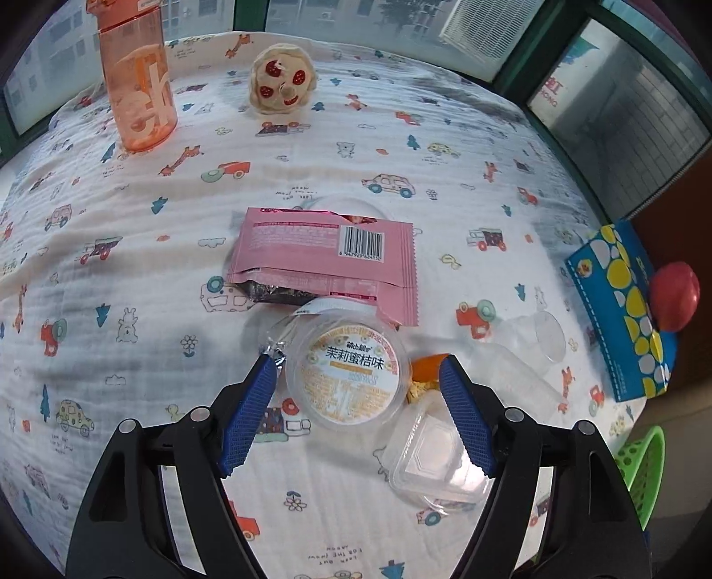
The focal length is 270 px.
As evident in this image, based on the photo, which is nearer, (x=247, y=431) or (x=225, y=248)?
(x=247, y=431)

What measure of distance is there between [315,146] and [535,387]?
290 millimetres

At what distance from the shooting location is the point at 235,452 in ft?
0.22

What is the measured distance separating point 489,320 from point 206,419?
0.22 m

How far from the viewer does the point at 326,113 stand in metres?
0.29

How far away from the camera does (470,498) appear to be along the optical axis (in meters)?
0.15

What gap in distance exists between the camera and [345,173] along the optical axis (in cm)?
24.9

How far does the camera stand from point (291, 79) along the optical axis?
0.727ft

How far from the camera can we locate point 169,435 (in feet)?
0.20

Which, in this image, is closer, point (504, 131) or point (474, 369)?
point (474, 369)

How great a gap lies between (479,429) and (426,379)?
9.6cm

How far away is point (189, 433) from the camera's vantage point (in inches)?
2.40

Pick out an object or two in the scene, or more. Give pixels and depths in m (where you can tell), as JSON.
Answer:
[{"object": "clear bottle", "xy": [525, 356]}, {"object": "round plush toy", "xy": [283, 83], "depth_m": 0.221}, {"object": "round clear jelly cup", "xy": [347, 374]}, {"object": "orange water bottle", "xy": [138, 85]}, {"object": "clear square tub", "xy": [436, 463]}, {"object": "orange scrap", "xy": [425, 372], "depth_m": 0.169}]

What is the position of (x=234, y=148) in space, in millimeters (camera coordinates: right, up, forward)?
(-125, 140, 231)

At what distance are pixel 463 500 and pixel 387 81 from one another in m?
0.56

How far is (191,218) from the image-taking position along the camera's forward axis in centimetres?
19.1

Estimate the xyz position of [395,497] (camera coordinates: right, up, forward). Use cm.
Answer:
(2.6, -14.3, 14.6)

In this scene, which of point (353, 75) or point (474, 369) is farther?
point (353, 75)
